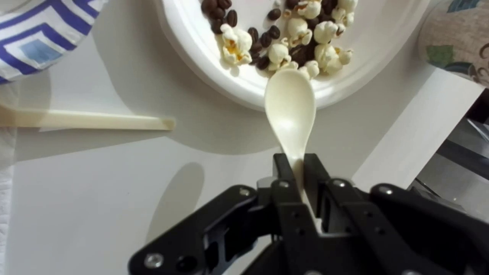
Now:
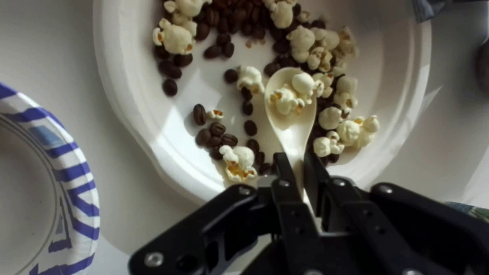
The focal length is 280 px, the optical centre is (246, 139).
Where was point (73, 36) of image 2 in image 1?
out of view
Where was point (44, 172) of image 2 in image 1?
out of view
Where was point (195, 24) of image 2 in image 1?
out of view
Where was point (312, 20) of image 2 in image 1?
out of view
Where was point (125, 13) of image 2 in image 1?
out of view
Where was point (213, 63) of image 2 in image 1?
out of view
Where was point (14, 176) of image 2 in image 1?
out of view
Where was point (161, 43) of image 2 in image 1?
out of view
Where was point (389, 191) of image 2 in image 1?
on the gripper
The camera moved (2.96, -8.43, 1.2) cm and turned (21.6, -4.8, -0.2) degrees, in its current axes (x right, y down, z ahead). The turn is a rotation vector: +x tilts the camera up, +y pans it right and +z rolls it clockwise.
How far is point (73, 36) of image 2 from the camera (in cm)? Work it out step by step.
Match in image 1: out of view, so can't triangulate
Estimated depth ≈ 15.3 cm
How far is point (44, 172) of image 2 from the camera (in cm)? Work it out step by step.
Match in image 1: out of view, so can't triangulate
Estimated depth ≈ 15.1 cm
